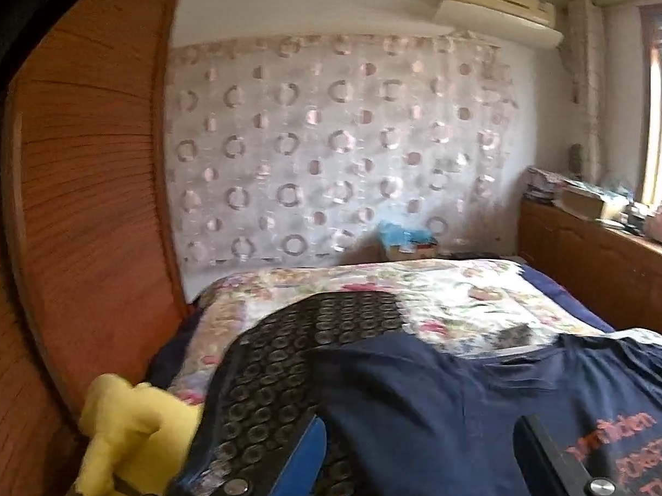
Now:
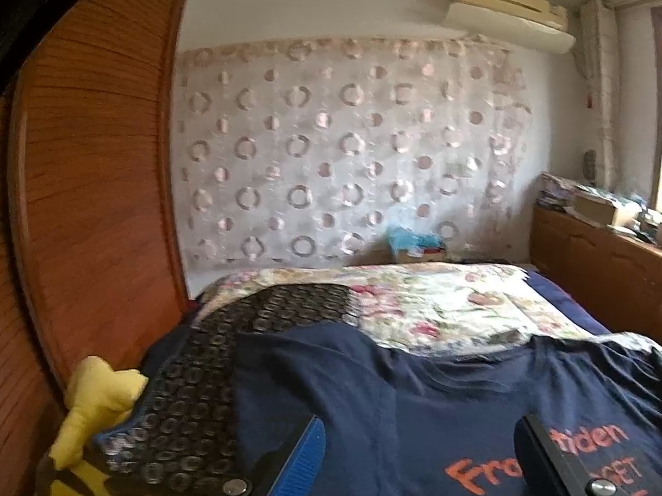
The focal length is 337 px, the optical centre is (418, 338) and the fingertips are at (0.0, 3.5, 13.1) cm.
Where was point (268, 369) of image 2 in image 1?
[354, 383]
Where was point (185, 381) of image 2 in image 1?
[257, 402]
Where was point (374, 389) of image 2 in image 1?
[454, 394]
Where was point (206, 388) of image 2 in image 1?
[285, 408]
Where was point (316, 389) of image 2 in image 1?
[408, 399]
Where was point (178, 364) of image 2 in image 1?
[242, 385]
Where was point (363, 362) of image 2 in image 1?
[435, 369]
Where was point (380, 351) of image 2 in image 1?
[441, 357]
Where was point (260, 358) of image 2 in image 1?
[341, 373]
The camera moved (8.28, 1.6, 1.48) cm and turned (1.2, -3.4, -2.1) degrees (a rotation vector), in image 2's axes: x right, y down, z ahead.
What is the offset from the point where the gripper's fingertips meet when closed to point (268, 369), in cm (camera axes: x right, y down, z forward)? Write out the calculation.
In image 1: (354, 383)
Lens distortion: too large to triangulate
Estimated depth ≈ 24.6 cm
Right of the camera ≈ -11.8 cm
Down from the camera ≈ 2.4 cm
From the fingertips = (right, down, depth) − fingertips = (-11.8, 2.4, 24.6) − (0.0, 3.5, 13.1) = (-11.8, -1.1, 11.5) cm
Would the fingertips close on that exact spot? no
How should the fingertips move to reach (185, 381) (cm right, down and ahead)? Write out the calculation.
In image 1: (257, 402)
Lens distortion: too large to triangulate
Estimated depth ≈ 23.7 cm
Right of the camera ≈ -20.0 cm
Down from the camera ≈ 3.6 cm
From the fingertips = (right, down, depth) − fingertips = (-20.0, 3.6, 23.7) − (0.0, 3.5, 13.1) = (-20.0, 0.1, 10.6) cm
Would the fingertips close on that exact spot? no
